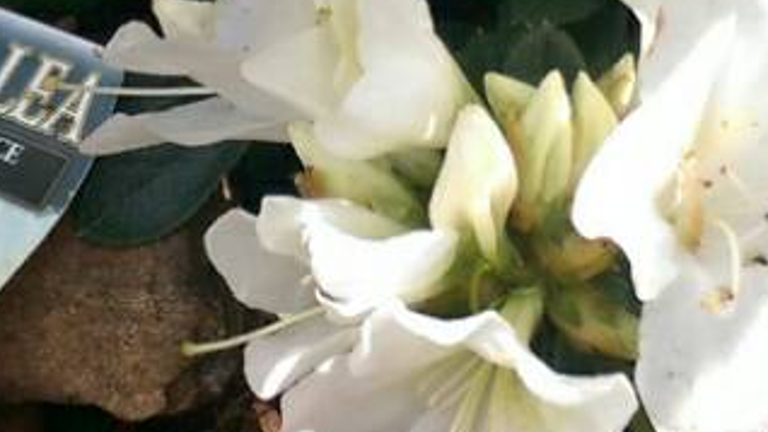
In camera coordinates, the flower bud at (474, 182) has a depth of 408 millimetres.
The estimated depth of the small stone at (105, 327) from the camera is 511 millimetres.
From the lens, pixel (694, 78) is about 403 millimetres away.
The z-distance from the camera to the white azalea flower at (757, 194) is 410 millimetres.
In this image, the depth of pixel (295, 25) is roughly 427 millimetres.
